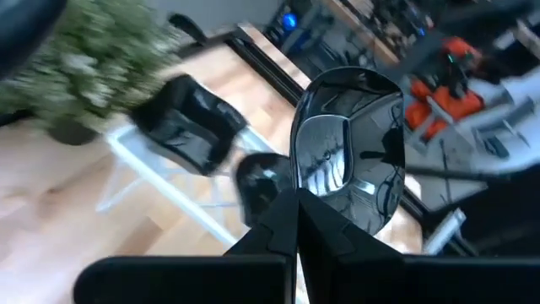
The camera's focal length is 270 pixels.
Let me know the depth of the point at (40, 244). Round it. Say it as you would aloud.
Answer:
Twenty-eight centimetres
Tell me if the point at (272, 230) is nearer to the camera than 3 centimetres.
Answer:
Nope
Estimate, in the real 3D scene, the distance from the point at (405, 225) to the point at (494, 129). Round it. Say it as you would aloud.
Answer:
Three hundred fifty-two centimetres
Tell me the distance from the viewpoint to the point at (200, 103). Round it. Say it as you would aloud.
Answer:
Twenty-eight centimetres
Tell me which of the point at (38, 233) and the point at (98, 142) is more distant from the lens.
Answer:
The point at (98, 142)
